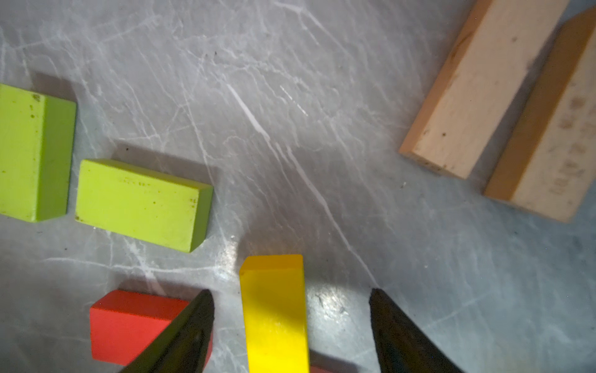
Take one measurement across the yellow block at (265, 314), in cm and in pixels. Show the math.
Real size ≈ 3.0 cm
Edge pixels: (244, 316), (305, 313)
Apparent size = √((305 − 244)² + (316 − 313)²) = 61 px
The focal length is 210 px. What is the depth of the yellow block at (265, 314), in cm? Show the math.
Depth = focal length × real size / apparent size = 210 × 3.0 / 61 = 10.3 cm
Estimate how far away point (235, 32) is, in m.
0.101
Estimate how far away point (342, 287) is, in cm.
11.0
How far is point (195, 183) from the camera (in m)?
0.105
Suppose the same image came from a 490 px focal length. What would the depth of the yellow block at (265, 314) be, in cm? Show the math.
Depth = focal length × real size / apparent size = 490 × 3.0 / 61 = 24.1 cm
